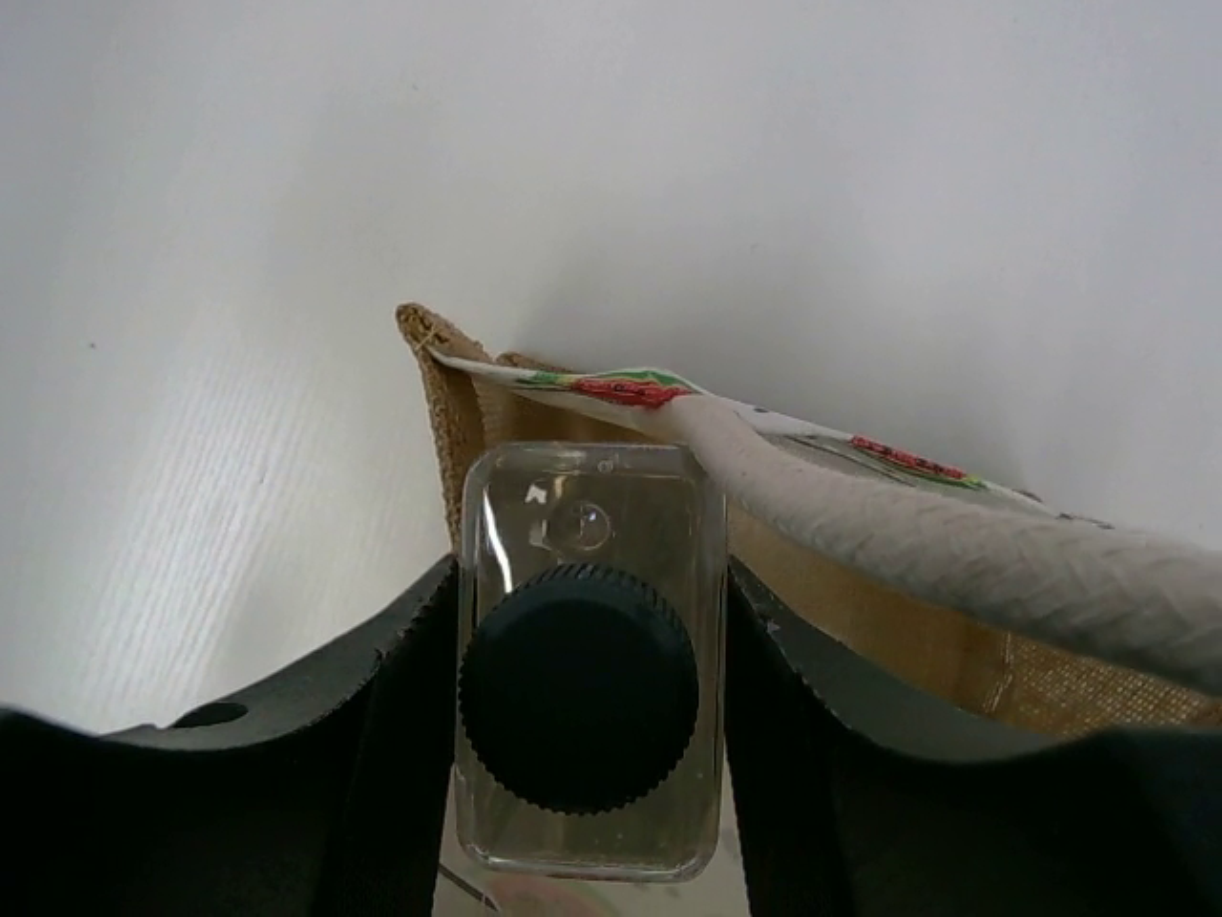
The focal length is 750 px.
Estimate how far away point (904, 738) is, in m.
0.066
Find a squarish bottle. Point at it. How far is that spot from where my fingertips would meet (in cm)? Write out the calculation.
Where the fingertips would meet: at (592, 566), depth ≈ 14.9 cm
Squarish bottle: at (592, 501), depth ≈ 12.5 cm
Ahead = object depth − fingertip depth = 12.5 − 14.9 = -2.4 cm
Right of the fingertips ≈ 0.1 cm
Down from the fingertips ≈ -1.4 cm
Distance = √(ahead² + right² + down²) = √((-2.4)² + 0.1² + (-1.4)²) = 2.8 cm
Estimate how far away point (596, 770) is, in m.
0.099
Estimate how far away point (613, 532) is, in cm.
12.3
